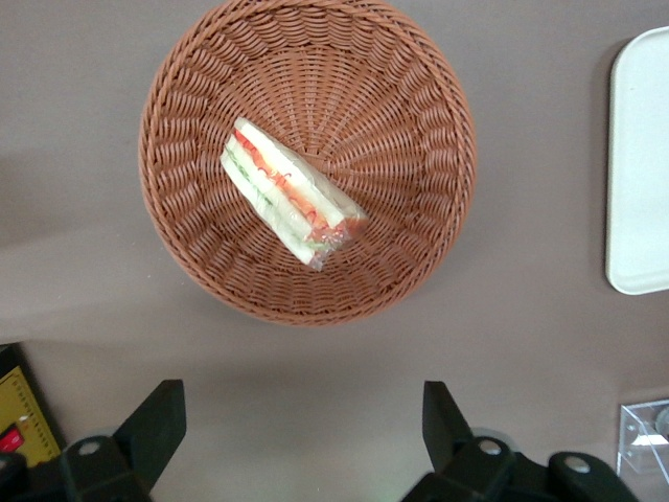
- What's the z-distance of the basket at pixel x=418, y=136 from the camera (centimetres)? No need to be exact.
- Approximately 38 cm
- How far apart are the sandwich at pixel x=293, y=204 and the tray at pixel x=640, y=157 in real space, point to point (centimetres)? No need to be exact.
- Approximately 36 cm
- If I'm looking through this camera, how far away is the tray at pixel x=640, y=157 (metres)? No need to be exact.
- Approximately 0.41 m
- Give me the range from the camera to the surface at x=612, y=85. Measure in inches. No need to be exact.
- Approximately 15 in
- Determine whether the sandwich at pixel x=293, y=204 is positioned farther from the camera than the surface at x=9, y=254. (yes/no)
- No
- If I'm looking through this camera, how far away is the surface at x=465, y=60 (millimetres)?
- Approximately 375 mm
